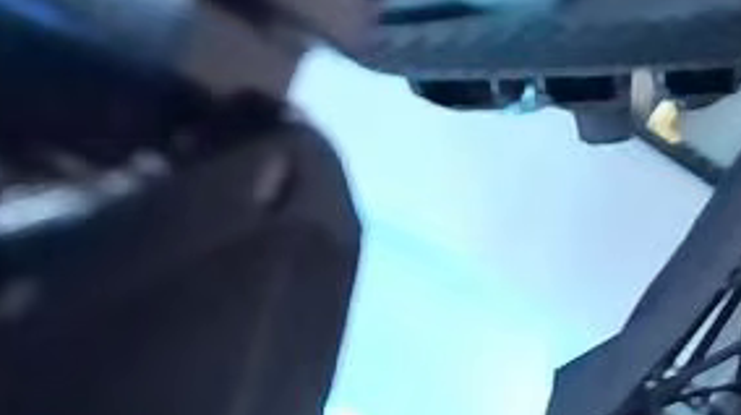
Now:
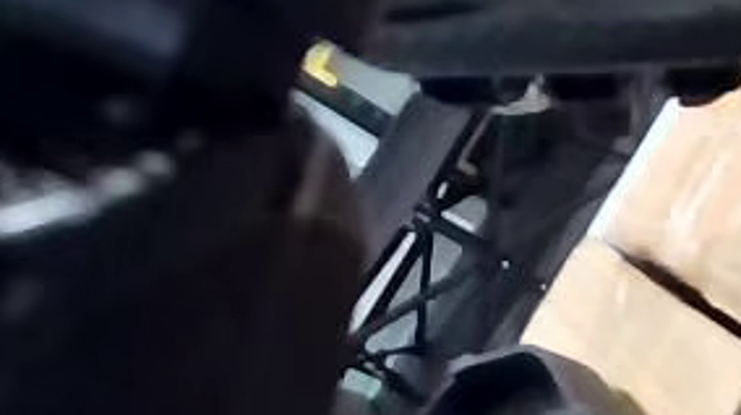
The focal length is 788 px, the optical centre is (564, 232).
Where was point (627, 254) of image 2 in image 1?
out of view
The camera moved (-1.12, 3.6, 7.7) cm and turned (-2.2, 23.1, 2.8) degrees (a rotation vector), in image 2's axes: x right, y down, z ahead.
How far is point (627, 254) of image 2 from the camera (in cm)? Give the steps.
Same point in image 1: out of view, so can't triangulate
Depth ≈ 27.2 cm
